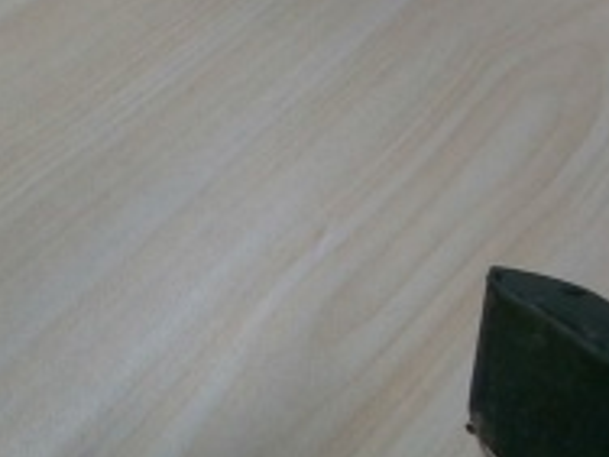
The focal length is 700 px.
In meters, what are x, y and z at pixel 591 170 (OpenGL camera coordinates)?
(0.068, 0.014, -0.191)

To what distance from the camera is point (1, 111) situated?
0.166 meters

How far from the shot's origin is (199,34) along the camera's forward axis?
0.196 m

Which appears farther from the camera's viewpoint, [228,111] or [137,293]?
[228,111]

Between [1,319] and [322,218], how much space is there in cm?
7.5

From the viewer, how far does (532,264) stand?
17.0 cm

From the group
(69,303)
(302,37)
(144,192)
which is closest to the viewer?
(69,303)

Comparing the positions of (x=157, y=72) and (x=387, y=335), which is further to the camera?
(x=157, y=72)

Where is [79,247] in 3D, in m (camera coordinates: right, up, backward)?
(-0.049, -0.004, -0.148)

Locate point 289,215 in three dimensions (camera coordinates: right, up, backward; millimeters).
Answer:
(-4, 3, -164)

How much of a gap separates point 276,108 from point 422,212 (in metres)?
0.045

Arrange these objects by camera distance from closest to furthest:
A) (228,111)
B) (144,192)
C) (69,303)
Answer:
1. (69,303)
2. (144,192)
3. (228,111)

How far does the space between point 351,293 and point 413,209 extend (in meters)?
0.029

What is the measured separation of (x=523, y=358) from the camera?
0.095 metres

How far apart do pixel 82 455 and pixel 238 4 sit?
0.137 metres

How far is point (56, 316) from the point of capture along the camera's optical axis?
0.137 metres

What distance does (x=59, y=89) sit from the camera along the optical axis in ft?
0.571

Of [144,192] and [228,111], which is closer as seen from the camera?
[144,192]

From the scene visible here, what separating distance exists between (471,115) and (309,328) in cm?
7.9

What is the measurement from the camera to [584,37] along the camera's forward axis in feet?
0.728

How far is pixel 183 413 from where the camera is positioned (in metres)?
0.131

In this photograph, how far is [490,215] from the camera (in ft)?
0.576

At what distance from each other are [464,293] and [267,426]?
55 millimetres
